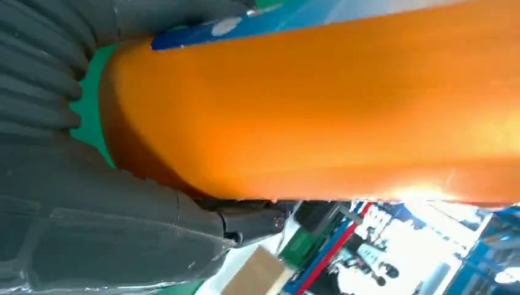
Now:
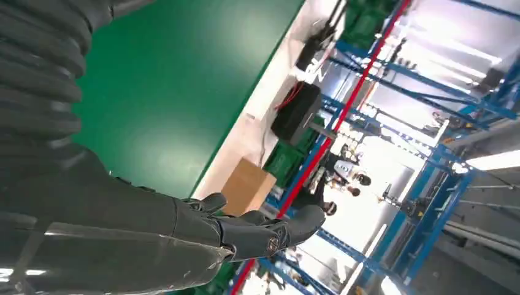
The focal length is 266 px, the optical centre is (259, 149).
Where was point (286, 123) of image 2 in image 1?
[310, 215]
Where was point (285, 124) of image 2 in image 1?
[308, 216]
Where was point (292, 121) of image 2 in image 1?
[316, 213]
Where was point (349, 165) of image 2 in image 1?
[375, 250]
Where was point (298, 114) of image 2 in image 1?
[324, 206]
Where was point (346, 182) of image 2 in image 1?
[371, 270]
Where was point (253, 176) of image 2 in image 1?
[268, 269]
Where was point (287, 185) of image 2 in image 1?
[305, 267]
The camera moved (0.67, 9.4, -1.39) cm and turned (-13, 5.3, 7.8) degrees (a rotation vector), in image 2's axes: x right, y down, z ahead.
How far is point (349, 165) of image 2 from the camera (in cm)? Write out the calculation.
In image 1: (375, 250)
Lens distortion: small
With the camera's turn undone = (375, 250) rotated by (13, -5.3, -7.8) degrees = (349, 170)
Parallax in y = 170 − 165 = 5 px, too small to triangulate
Estimated depth ≈ 377.4 cm
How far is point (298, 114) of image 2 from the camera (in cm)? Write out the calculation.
In image 1: (324, 206)
Lens distortion: small
With the camera's turn undone = (324, 206) rotated by (13, -5.3, -7.8) degrees = (300, 137)
Parallax in y = 137 − 114 = 23 px
Pixels from centre = 137 − 149 = -12 px
Depth = (focal length × move down − pixels from centre × move ahead) ÷ parallax = (266 × 9.4 − (-12) × (-1.39)) ÷ 23 = (2500.4 − 16.68) ÷ 23 = 2483.72 ÷ 23 = 108.0 cm
